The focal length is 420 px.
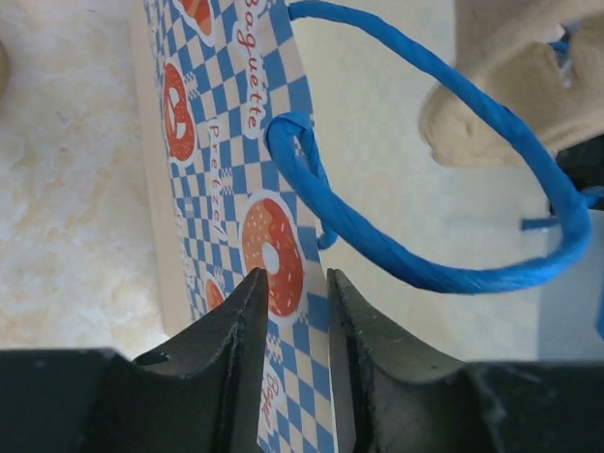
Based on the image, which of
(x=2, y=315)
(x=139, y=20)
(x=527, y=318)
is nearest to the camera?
(x=2, y=315)

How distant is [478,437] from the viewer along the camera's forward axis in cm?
3.4

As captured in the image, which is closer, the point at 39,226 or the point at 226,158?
the point at 226,158

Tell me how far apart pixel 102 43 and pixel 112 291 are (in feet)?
0.688

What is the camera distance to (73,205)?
34.0 centimetres

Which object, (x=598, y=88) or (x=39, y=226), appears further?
(x=39, y=226)

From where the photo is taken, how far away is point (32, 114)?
1.061ft

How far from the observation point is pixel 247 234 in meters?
0.168

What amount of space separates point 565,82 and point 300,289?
128mm

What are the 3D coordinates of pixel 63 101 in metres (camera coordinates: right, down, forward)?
(-0.193, -0.101, 0.332)

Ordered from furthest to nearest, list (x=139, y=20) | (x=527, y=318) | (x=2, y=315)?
(x=527, y=318) → (x=139, y=20) → (x=2, y=315)

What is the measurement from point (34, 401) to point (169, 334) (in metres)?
0.376

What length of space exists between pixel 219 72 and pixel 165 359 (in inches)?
4.98

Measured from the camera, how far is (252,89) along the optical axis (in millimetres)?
148

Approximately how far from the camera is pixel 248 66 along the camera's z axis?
0.147 meters

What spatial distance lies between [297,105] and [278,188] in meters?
0.029

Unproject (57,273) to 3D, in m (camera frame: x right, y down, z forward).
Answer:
(-0.201, 0.039, 0.338)

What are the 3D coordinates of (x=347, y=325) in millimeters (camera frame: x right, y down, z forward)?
(11, 23, 97)

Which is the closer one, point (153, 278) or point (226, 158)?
point (226, 158)

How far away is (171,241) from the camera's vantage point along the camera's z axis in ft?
1.241

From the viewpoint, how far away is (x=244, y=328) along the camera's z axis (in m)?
0.096

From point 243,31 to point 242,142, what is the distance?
3.9cm

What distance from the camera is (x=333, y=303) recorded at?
12.5 cm
